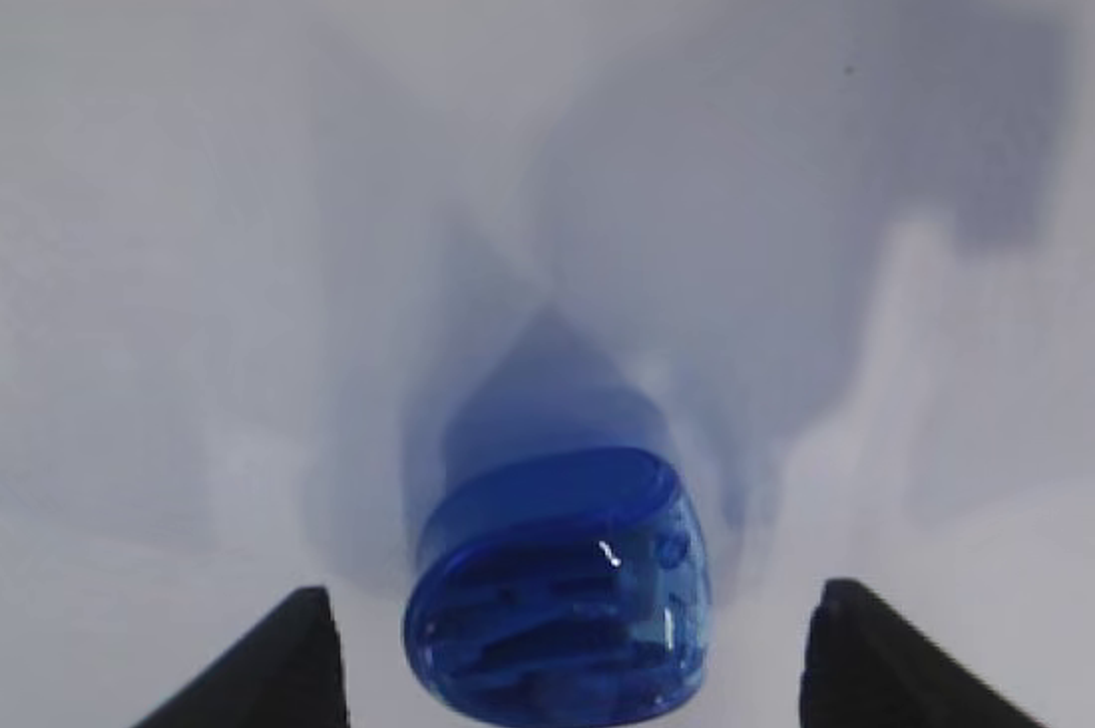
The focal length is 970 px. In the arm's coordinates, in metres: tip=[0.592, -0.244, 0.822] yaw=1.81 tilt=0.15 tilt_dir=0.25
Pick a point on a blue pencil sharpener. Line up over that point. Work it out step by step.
Blue pencil sharpener: pixel (558, 615)
Spot straight below the gripper: (566, 575)
Error right in the picture ≈ 0.000 m
Error up in the picture ≈ -0.006 m
Picture right, in the arm's axes = (cos(yaw), sin(yaw)) = (cos(1.81), sin(1.81)) = (-0.237, 0.972)
Picture up, in the arm's axes = (-sin(yaw), cos(yaw)) = (-0.972, -0.237)
Move = error right × picture right + error up × picture up = 0.000 × (-0.237, 0.972) + (-0.006) × (-0.972, -0.237) = (0.006, 0.001) m
New position = tip + move = (0.592, -0.244) + (0.006, 0.001) = (0.598, -0.243) m
Distance to move = √(0.006² + 0.001²) = 0.006 m
Lined up before the move (within 0.02 m)? 0.006 < 0.02, so yes
